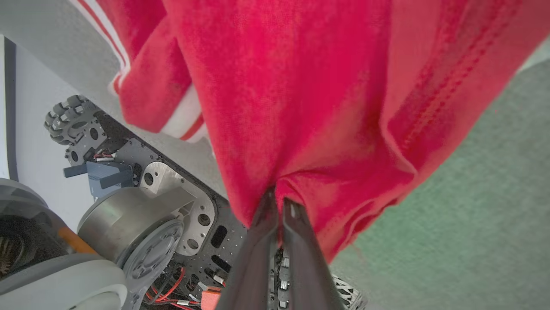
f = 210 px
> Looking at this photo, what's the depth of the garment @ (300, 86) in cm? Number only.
7.6
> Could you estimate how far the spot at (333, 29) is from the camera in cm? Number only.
6.6
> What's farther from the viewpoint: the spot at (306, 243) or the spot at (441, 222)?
spot at (441, 222)
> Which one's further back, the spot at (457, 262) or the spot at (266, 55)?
spot at (457, 262)
